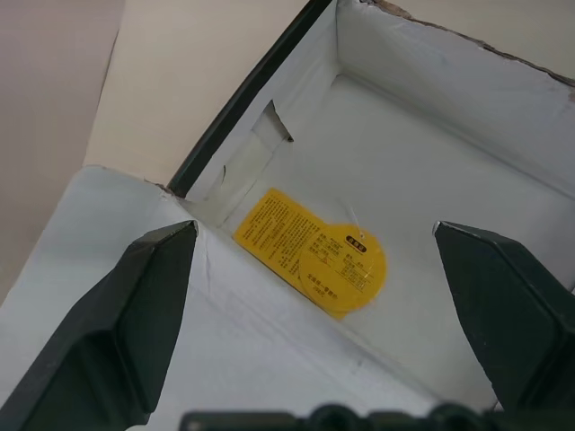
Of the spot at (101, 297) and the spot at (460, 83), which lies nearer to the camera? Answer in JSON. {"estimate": "spot at (101, 297)"}
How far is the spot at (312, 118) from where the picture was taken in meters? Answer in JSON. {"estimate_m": 0.237}
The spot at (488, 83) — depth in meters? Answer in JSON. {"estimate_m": 0.176}
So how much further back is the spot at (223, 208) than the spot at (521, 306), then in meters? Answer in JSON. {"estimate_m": 0.149}
